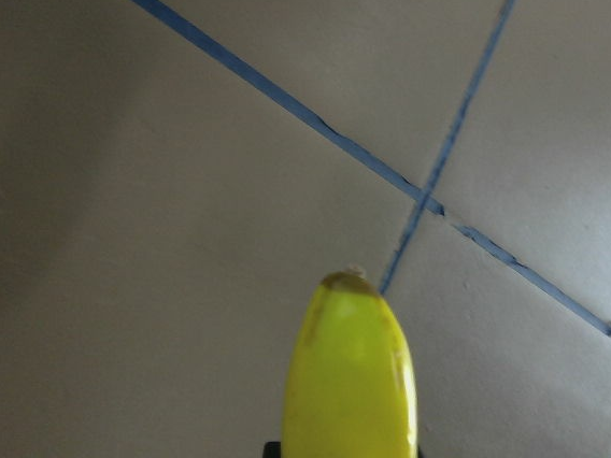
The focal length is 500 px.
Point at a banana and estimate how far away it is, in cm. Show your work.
Pixel: (351, 396)
Opposite edges: (290, 365), (411, 365)
Apparent size = 411 - 290 = 121 px
Real size ≈ 3.6 cm
Distance from the camera = focal length × real size / apparent size = 500 × 3.6 / 121 = 14.9 cm
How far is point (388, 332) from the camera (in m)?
0.140
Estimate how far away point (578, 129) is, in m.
0.485
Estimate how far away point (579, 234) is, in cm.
50.0
